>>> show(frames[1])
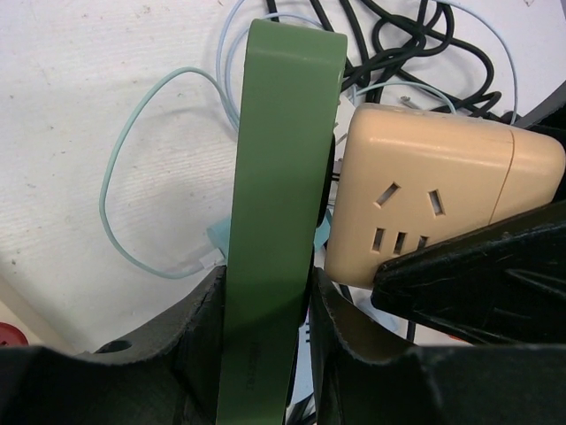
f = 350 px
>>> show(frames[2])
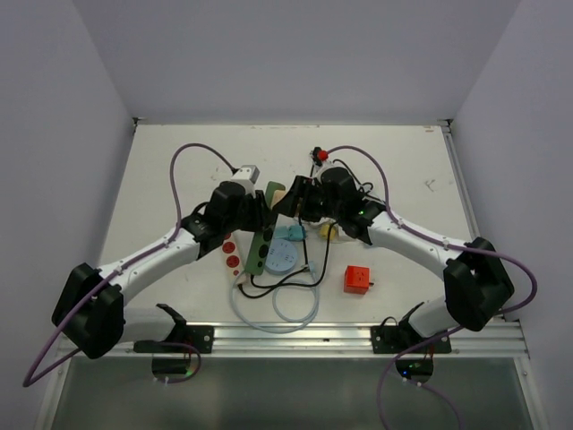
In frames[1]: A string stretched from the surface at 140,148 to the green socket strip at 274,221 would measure 17.9cm.
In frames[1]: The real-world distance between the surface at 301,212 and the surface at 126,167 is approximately 18.2cm.
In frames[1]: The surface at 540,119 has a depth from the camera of 13.3cm.
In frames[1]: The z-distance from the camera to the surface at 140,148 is 24.9cm.
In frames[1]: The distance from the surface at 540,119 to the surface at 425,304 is 9.3cm.
